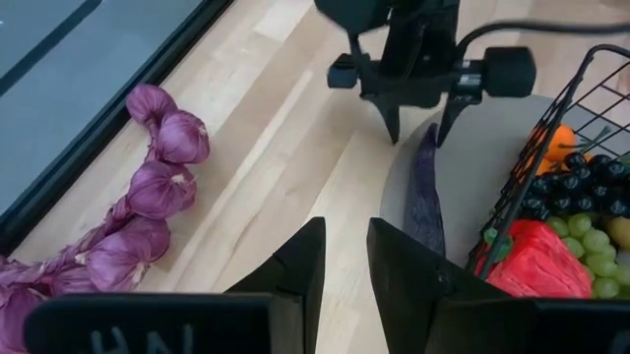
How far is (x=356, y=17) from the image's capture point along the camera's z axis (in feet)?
0.73

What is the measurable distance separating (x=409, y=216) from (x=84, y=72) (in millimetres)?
1718

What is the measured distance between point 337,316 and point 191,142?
218 millimetres

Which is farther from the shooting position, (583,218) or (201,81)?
(201,81)

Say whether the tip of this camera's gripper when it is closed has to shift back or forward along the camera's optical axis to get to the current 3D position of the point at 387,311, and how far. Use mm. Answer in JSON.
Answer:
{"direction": "back", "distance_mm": 26}

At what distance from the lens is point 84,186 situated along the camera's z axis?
0.35 m

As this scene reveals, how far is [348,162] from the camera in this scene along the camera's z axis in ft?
1.22

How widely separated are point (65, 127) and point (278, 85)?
4.633 ft

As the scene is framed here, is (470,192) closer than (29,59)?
Yes

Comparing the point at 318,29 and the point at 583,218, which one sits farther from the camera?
the point at 318,29

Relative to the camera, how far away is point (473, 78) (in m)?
0.27

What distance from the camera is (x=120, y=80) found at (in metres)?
1.46

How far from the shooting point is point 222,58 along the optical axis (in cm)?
41.8

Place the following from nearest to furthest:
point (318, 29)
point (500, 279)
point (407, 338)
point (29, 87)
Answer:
point (407, 338)
point (500, 279)
point (318, 29)
point (29, 87)

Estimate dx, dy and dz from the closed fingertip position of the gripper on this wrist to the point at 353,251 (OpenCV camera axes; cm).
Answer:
(2.8, 5.5, 22.3)

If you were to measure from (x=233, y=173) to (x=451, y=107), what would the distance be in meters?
0.24

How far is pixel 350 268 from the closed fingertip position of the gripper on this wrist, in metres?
0.23

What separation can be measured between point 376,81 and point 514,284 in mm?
205

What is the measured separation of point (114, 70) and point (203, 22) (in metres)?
1.35

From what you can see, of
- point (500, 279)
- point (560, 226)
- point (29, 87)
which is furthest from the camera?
point (29, 87)

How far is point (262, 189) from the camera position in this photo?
13.97 inches

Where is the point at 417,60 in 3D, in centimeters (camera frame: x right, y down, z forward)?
(8.3, -9.9, 26.3)

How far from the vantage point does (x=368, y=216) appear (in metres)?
0.35

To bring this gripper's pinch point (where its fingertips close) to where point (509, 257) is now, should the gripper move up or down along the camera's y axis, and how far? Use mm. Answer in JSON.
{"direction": "down", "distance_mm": 44}

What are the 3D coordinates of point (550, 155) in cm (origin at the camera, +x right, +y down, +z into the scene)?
(24.8, -2.6, 33.5)

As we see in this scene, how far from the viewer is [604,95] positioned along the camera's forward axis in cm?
41.4

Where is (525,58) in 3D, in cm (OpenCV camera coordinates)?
(17.3, -10.1, 26.3)
